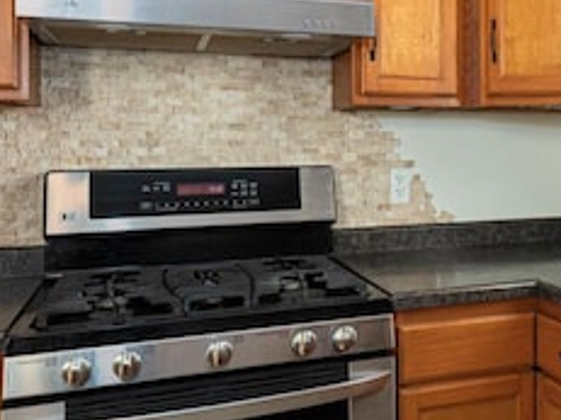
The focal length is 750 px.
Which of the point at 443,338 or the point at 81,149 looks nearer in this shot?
the point at 443,338

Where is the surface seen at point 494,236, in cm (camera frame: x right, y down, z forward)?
(74, 10, 251)

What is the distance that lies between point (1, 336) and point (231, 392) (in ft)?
1.51

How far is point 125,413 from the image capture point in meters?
1.67

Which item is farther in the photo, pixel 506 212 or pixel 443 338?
pixel 506 212

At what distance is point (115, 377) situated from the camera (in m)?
1.67

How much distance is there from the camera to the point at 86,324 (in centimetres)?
170

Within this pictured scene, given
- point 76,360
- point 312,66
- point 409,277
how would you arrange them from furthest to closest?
1. point 312,66
2. point 409,277
3. point 76,360

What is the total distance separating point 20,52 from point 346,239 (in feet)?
3.46

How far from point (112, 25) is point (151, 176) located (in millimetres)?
530

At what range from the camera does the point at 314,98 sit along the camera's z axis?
238 centimetres

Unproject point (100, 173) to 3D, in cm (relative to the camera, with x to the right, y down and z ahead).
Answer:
(-47, -11, 223)

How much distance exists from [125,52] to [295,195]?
0.64m

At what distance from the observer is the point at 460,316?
184cm

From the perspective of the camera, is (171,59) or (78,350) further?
(171,59)

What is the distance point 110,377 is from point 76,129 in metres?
0.86

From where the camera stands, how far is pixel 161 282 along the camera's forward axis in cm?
204

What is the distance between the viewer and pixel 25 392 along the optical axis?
165 centimetres

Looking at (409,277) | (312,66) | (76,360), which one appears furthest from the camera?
(312,66)

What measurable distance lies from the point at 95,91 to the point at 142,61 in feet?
0.49

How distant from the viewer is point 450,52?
7.05 ft

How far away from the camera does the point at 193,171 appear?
89.6 inches

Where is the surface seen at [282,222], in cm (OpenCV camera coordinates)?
(2, 3, 230)
